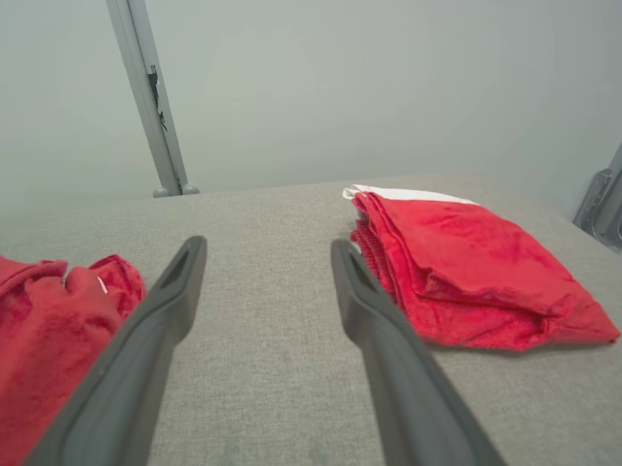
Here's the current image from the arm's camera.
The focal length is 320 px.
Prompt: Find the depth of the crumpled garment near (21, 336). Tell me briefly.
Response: 13.4 centimetres or so.

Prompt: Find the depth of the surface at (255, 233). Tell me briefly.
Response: 32.6 centimetres or so.

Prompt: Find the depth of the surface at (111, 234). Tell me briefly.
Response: 32.8 centimetres or so.

